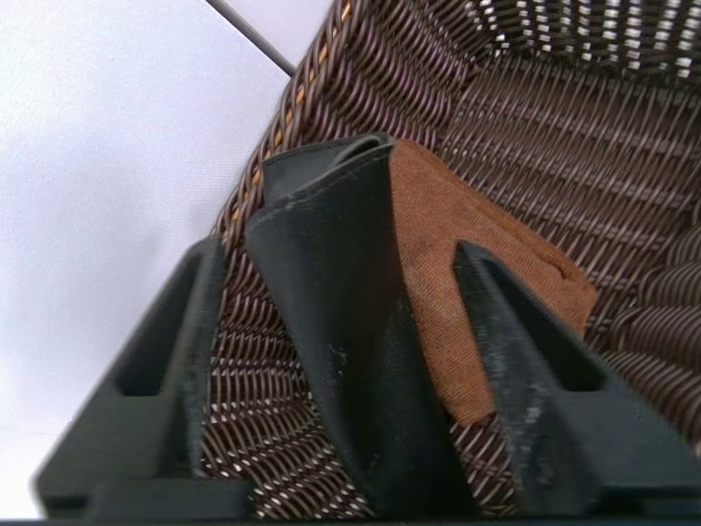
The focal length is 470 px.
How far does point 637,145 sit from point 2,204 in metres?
0.267

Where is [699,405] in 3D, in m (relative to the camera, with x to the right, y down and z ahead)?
(0.099, 0.041, 0.144)

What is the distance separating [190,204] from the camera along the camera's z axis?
0.657 feet

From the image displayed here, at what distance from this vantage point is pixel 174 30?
0.162 metres

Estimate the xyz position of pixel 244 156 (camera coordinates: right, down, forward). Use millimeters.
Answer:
(-49, -48, 211)

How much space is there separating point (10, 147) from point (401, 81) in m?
0.178

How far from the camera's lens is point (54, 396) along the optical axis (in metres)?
0.190

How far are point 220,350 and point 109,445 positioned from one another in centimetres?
17.1

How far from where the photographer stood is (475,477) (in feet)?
0.789

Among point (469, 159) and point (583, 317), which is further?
point (469, 159)

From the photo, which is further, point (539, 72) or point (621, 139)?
point (539, 72)

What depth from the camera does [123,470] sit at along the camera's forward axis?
2.59 inches

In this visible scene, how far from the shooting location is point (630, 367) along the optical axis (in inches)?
7.62

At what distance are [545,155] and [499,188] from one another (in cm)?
2.7

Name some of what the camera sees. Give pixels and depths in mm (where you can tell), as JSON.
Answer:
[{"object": "black pouch", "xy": [342, 307]}, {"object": "brown towel", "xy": [436, 268], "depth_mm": 190}]

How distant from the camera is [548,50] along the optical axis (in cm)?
25.2

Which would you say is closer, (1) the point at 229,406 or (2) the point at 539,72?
(1) the point at 229,406

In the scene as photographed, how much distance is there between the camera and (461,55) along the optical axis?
26.4 cm
